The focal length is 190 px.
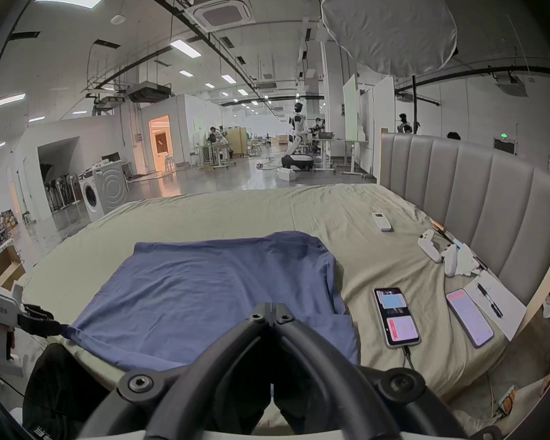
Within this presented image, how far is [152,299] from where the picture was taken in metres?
0.375

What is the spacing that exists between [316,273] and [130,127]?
8.220m

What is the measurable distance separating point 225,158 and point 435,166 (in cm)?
632.0

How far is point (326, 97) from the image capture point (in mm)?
4842

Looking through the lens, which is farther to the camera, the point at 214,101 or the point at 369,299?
the point at 214,101

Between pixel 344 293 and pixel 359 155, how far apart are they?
4.327m

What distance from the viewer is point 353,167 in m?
3.737

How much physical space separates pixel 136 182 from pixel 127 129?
97.85 inches

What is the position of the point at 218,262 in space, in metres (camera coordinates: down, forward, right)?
(0.120, 0.513, -0.158)

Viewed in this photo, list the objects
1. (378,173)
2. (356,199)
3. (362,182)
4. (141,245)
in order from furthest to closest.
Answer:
(362,182), (378,173), (356,199), (141,245)

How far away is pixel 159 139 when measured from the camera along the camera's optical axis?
6.093 m

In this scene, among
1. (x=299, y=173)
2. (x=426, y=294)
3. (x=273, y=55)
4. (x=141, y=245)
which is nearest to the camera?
(x=426, y=294)

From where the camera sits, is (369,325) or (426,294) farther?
(426,294)

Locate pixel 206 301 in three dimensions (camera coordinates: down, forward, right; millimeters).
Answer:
(182, 383, -153)

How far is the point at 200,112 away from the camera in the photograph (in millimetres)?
6294

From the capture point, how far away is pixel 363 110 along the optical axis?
333.3 centimetres

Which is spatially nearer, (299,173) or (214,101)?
(299,173)

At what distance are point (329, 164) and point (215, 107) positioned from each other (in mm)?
5177

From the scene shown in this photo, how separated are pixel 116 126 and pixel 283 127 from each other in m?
6.554

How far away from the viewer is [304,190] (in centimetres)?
110.6

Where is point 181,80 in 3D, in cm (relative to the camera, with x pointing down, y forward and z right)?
(-541.1, 546.2, -358.4)

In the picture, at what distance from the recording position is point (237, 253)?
542mm

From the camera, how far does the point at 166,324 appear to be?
0.313m
